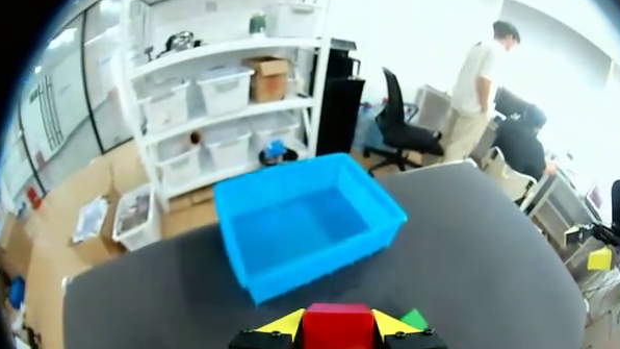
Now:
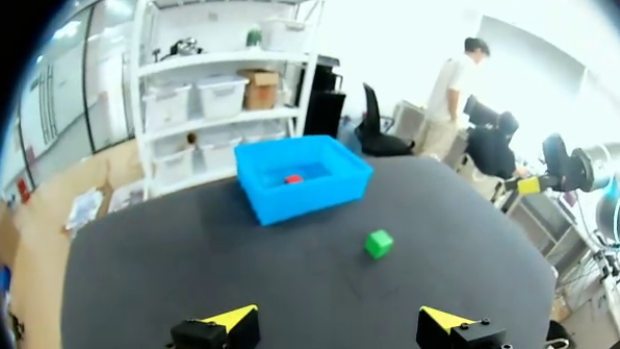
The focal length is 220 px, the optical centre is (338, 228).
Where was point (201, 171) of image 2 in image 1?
[210, 170]
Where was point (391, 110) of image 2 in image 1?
[413, 96]
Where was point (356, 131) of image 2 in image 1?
[377, 120]
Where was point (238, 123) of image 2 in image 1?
[247, 117]
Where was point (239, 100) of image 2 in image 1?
[245, 93]
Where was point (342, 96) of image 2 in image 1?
[361, 82]
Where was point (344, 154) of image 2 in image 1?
[368, 185]
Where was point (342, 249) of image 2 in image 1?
hidden
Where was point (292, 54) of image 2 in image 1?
[302, 39]
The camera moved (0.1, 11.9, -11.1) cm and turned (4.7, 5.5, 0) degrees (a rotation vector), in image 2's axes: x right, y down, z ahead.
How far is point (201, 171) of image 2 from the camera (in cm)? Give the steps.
Match in image 1: (210, 170)
Lens distortion: too large to triangulate
Depth by eye ≈ 127.5 cm
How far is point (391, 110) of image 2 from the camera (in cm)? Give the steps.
Match in image 1: (413, 96)
Lens distortion: too large to triangulate
Depth by eye ≈ 234.1 cm
